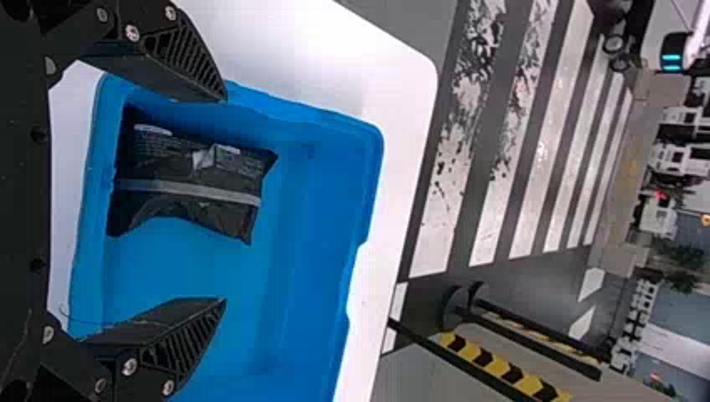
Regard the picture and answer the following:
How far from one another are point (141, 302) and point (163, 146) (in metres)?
0.138

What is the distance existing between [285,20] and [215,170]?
16.4cm

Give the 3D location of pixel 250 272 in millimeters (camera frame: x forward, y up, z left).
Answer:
(370, -74, 107)

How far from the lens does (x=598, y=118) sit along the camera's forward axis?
13.722ft

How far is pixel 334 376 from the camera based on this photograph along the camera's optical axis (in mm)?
388

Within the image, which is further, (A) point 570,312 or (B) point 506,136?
(A) point 570,312

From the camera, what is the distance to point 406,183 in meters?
0.520

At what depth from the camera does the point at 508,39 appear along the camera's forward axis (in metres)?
2.228

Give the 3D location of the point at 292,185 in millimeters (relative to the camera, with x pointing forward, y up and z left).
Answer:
(380, 15, 66)

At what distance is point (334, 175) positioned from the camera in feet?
1.230

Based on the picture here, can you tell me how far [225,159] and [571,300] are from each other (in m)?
6.352

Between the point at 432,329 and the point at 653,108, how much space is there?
20.542 ft

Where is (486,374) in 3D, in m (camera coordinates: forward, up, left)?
(1.515, -0.736, -0.551)

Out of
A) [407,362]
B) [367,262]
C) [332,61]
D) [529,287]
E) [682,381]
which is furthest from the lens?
[682,381]

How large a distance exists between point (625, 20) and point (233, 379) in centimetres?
529.8

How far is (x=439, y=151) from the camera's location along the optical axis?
1.960 m

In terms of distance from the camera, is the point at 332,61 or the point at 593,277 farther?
the point at 593,277

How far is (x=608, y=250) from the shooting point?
5880mm

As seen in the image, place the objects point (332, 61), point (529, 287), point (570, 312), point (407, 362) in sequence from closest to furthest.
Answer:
point (332, 61) → point (407, 362) → point (529, 287) → point (570, 312)

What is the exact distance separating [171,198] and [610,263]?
711.7 centimetres

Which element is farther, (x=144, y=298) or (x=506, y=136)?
(x=506, y=136)

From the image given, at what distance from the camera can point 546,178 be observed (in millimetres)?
3348

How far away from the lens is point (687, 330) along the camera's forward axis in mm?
9538
